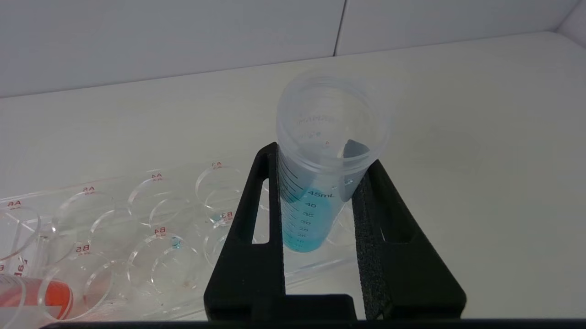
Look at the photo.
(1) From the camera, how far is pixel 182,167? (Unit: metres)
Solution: Estimated at 0.274 m.
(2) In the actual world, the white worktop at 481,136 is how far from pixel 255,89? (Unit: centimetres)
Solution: Best guess: 26.3 cm.
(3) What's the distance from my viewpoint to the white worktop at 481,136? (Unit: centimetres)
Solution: Maybe 33.1 cm.
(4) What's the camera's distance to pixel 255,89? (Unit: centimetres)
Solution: I'd estimate 34.6 cm.
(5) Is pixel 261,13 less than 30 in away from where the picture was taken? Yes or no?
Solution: yes
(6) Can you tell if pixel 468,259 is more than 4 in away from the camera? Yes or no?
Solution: yes
